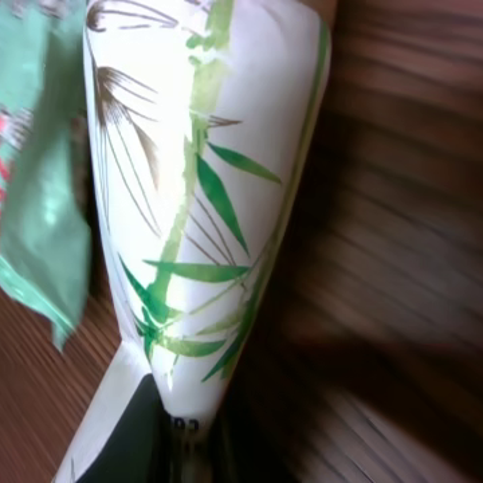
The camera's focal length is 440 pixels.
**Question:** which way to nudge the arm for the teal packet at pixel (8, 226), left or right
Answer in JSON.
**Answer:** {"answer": "left"}

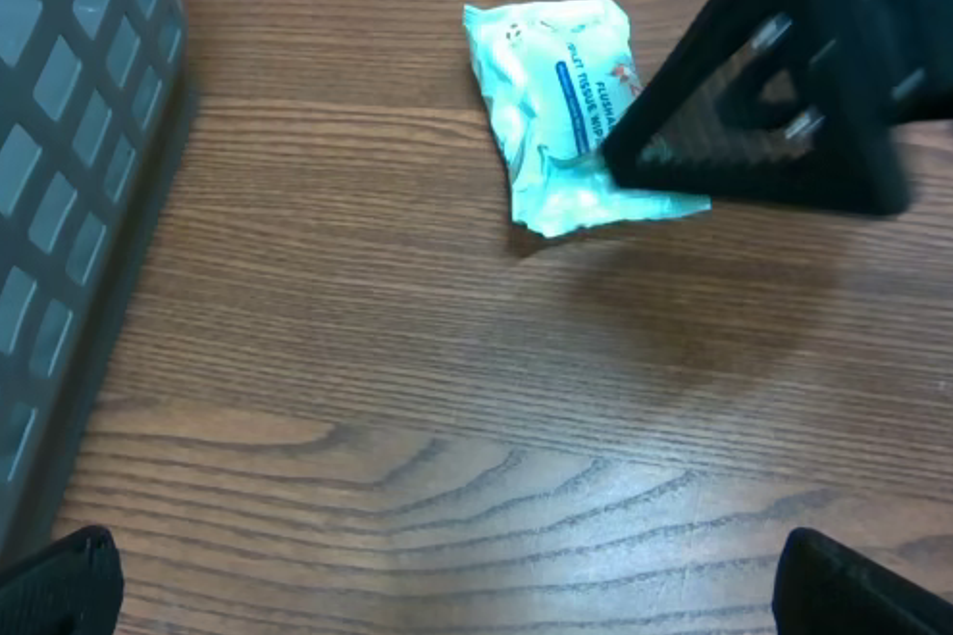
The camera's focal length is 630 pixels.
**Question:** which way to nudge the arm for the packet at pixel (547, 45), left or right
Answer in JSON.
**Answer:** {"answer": "right"}

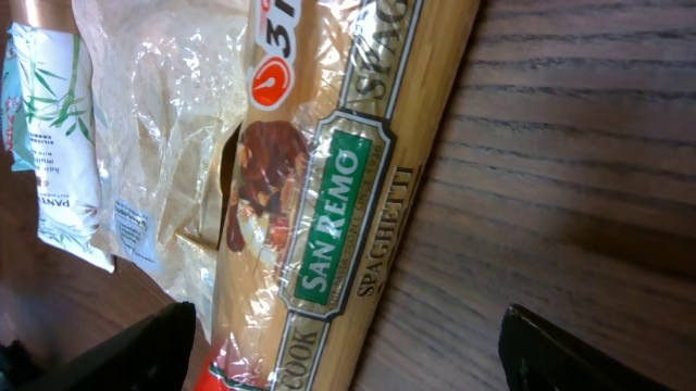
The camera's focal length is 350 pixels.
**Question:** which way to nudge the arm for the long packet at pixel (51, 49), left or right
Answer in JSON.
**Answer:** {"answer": "left"}

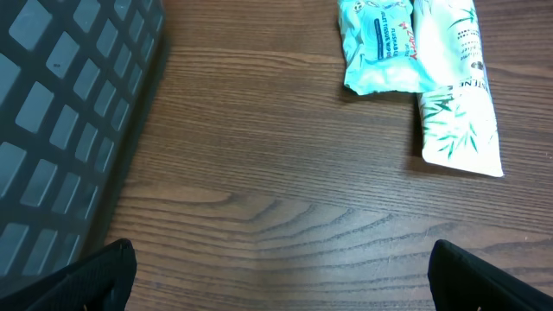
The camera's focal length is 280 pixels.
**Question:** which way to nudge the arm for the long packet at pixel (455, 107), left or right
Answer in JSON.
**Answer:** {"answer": "right"}

